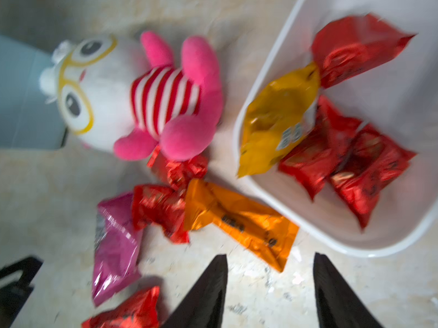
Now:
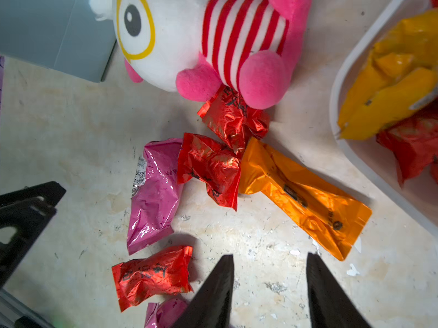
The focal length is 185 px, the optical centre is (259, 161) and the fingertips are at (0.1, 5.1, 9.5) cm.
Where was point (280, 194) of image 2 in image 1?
[224, 224]
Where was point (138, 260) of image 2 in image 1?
[107, 310]
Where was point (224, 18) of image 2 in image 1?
[146, 93]
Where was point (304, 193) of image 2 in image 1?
[243, 219]
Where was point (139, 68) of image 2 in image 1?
[84, 141]
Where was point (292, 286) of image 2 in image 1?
[250, 304]
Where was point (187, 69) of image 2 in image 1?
[122, 137]
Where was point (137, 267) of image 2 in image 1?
[106, 318]
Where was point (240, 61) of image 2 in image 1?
[164, 124]
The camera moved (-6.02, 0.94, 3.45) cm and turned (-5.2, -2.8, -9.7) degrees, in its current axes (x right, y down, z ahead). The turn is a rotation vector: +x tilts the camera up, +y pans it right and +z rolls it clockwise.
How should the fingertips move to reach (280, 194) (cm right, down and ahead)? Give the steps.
Same point in image 1: (224, 224)
Lens distortion: small
Without the rotation = (224, 224) rotated by (5.2, 2.8, 9.7) degrees = (226, 200)
Shift in x = 226 − 280 = -54 px
Pixels from centre = 226 − 259 = -33 px
Depth = (focal length × move right − pixels from centre × move ahead) / shift = (185 × (-6.02) − (-33) × 3.45) / (-54) = (-1113.7 − (-113.85)) / (-54) = -999.85 / (-54) = 18.5 cm
Right of the camera ≈ 2.1 cm
Down from the camera ≈ 3.1 cm
From the fingertips = (right, down, depth) − fingertips = (2.1, 3.1, 18.5) − (0.1, 5.1, 9.5) = (2.0, -2.0, 9.0) cm
Between the fingers? no
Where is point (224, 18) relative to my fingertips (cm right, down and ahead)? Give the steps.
Same point in image 1: (146, 93)
Lens distortion: small
Without the rotation = (146, 93) rotated by (5.2, 2.8, 9.7) degrees = (168, 58)
Shift in x = 168 − 224 = -56 px
Pixels from centre = 168 − 259 = -91 px
Depth = (focal length × move right − pixels from centre × move ahead) / shift = (185 × (-6.02) − (-91) × 3.45) / (-56) = (-1113.7 − (-313.95)) / (-56) = -799.75 / (-56) = 14.3 cm
Right of the camera ≈ -2.8 cm
Down from the camera ≈ -10.4 cm
From the fingertips = (right, down, depth) − fingertips = (-2.8, -10.4, 14.3) − (0.1, 5.1, 9.5) = (-2.9, -15.5, 4.8) cm
Between the fingers? no
